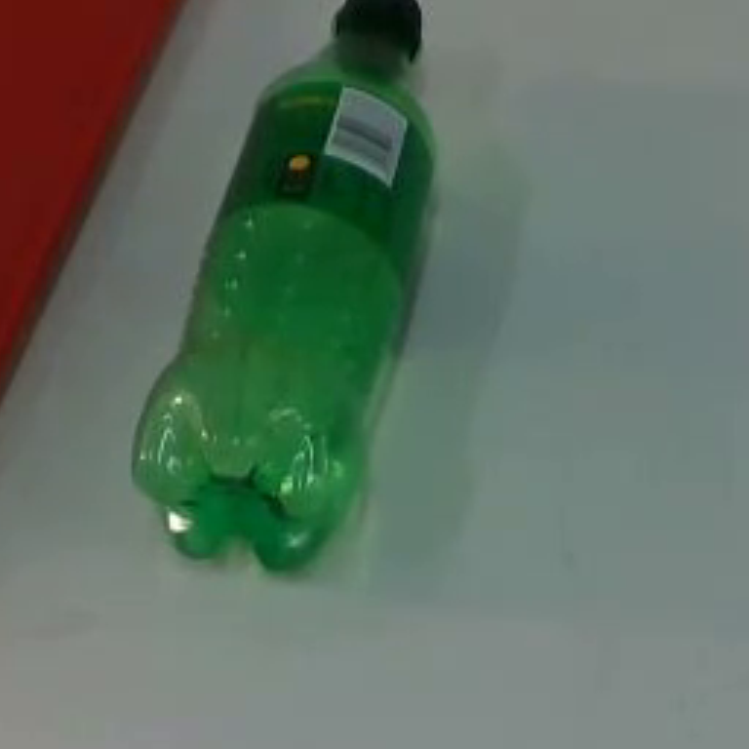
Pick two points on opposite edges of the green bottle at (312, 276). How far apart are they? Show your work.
Actual span ≈ 6.1 cm
Endpoints: (209, 242), (406, 308)
Span in pixels = √((406 - 209)² + (308 - 242)²) = 208 px
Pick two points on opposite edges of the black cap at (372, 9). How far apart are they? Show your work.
Actual span ≈ 2.7 cm
Endpoints: (345, 0), (419, 27)
Span in pixels = √((419 - 345)² + (27 - 0)²) = 79 px
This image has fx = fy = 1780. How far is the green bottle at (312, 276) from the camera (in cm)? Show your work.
Distance from the camera = focal length · actual span / span in pixels = 1780 · 6.1 / 208 = 52.2 cm
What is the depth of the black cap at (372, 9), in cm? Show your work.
Distance from the camera = focal length · actual span / span in pixels = 1780 · 2.7 / 79 = 60.8 cm
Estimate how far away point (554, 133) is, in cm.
63.6
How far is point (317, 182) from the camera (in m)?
0.531
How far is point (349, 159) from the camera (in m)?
0.540
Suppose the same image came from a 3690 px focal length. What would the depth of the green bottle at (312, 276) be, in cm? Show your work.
Distance from the camera = focal length · actual span / span in pixels = 3690 · 6.1 / 208 = 108.2 cm
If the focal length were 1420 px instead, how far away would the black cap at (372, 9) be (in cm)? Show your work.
Distance from the camera = focal length · actual span / span in pixels = 1420 · 2.7 / 79 = 48.5 cm
